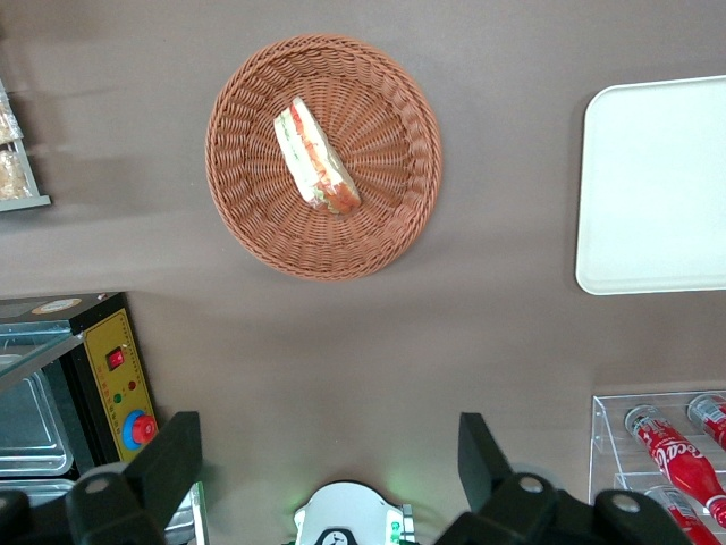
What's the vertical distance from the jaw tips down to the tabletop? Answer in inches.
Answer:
I'd estimate 18.2 inches.
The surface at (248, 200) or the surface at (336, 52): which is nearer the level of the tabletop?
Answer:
It's the surface at (248, 200).
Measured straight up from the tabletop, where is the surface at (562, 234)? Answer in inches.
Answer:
Its height is 0.0 inches.
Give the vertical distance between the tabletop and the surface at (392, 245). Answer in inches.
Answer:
Its height is 1.8 inches.
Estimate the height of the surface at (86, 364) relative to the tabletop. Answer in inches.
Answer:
Its height is 4.7 inches.
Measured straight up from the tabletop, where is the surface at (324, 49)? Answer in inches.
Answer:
Its height is 2.0 inches.
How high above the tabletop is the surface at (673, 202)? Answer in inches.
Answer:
It's 0.0 inches up.
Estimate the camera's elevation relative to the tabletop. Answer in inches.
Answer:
It's 23.7 inches up.
